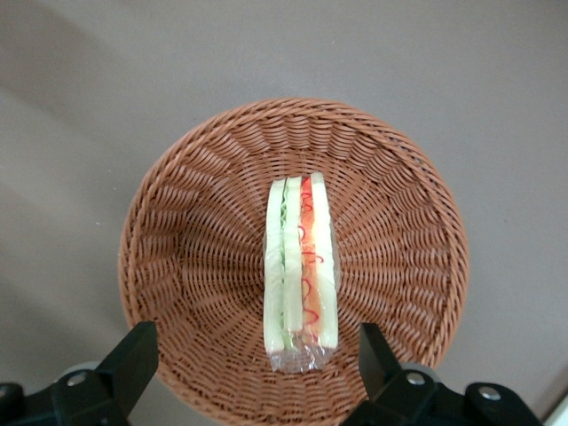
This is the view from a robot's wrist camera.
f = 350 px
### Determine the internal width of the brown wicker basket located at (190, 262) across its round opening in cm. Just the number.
26.5

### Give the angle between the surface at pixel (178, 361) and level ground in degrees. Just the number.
55

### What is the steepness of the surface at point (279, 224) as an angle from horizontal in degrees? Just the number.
46

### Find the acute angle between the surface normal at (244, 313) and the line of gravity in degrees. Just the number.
6

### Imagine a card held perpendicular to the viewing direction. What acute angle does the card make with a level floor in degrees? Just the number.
5

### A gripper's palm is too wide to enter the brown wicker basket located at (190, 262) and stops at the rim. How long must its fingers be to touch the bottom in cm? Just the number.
4.6

